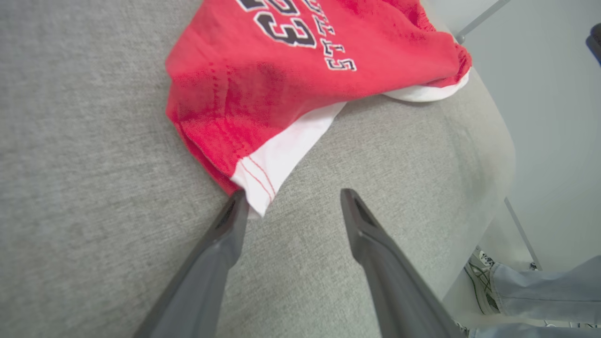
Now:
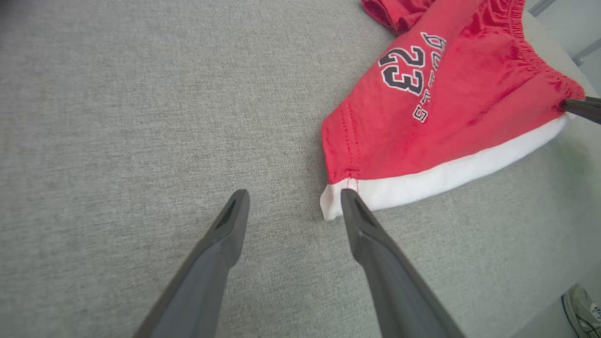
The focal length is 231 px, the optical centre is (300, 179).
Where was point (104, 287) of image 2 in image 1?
out of view
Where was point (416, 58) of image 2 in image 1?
moved
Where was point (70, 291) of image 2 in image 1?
out of view
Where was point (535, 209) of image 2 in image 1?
[415, 215]
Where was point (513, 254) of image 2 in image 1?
hidden
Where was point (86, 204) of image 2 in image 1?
out of view
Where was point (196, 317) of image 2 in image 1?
on the gripper
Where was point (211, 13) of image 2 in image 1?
out of view
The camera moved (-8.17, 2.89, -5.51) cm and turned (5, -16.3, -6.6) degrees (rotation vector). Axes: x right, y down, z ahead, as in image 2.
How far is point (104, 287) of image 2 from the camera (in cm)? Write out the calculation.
In image 1: out of view, so can't triangulate
Depth by eye ≈ 9.5 cm
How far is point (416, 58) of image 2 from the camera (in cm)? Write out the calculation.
In image 1: it moved, so can't triangulate
Depth by eye ≈ 14.4 cm
